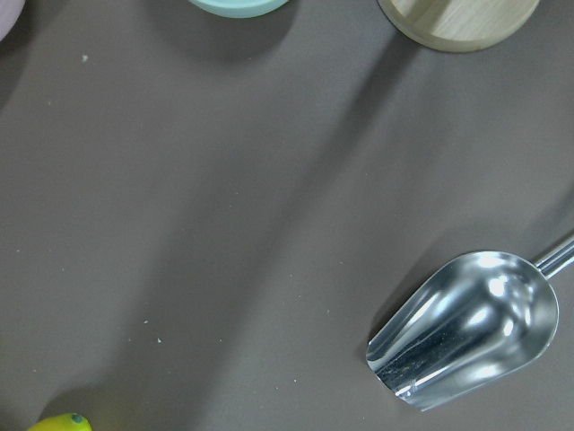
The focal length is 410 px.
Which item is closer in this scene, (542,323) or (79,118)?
(542,323)

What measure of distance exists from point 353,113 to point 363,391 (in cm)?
23.3

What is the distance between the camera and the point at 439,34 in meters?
0.34

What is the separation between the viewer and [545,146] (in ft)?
1.15

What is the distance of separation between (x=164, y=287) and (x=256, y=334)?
0.284 ft

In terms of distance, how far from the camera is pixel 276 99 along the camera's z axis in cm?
35.1

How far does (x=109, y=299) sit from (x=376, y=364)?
0.23 m

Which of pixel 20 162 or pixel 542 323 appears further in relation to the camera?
pixel 20 162

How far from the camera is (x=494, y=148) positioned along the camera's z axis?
35.1 centimetres

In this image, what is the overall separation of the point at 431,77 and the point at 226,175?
193mm

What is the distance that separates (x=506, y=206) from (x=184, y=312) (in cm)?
28.4

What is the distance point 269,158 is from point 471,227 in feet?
0.59

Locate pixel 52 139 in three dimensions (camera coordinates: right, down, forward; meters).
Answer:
(-0.199, -0.063, 0.349)

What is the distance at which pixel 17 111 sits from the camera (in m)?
0.35

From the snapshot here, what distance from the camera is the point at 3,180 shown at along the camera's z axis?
34.8 centimetres

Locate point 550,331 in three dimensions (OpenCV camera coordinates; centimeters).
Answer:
(20.2, 9.0, 31.8)

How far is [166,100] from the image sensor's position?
351 mm

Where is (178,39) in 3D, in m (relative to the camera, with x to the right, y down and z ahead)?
(-0.094, -0.149, 0.352)

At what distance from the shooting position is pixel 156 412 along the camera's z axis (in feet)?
1.13

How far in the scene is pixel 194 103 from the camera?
351mm
